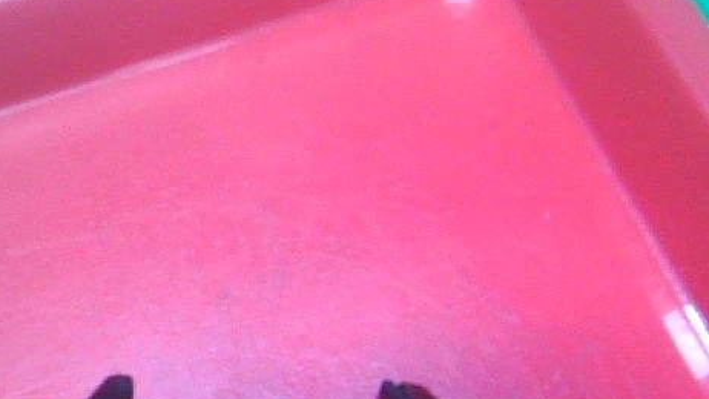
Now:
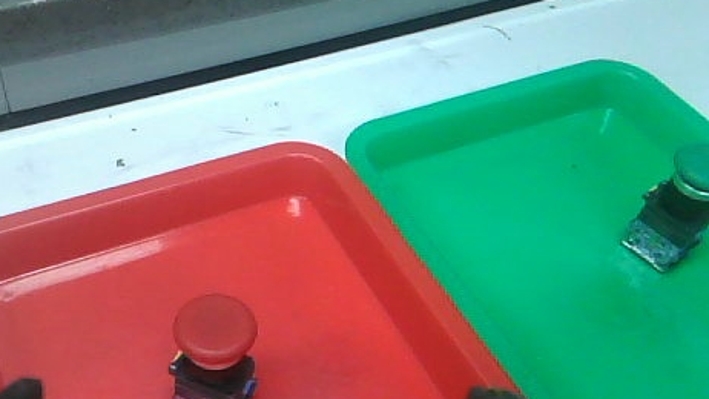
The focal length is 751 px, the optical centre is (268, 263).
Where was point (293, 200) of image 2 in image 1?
out of view
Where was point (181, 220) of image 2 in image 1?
[205, 27]
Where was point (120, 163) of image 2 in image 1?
out of view
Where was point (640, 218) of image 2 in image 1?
out of view
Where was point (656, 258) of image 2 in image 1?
out of view
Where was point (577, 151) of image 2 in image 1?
out of view
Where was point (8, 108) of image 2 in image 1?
out of view
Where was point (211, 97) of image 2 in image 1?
out of view
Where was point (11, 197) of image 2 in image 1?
out of view
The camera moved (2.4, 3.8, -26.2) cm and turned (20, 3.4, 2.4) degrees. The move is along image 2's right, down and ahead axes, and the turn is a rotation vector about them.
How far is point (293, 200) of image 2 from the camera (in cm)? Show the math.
Same point in image 1: out of view, so can't triangulate
Depth by eye ≈ 49.9 cm
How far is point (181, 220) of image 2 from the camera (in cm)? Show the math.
Same point in image 1: (205, 27)
Lens distortion: small
With the camera's turn undone = (205, 27) rotated by (-20, -3.4, -2.4) degrees = (159, 299)
Parallax in y = 299 - 220 = 79 px
Pixels from centre = 299 - 263 = 36 px
Depth = (focal length × move down - pixels from centre × move ahead) / parallax = (751 × 3.8 - 36 × (-26.2)) / 79 = (2853.8 - (-943.2)) / 79 = 3797 / 79 = 48.1 cm
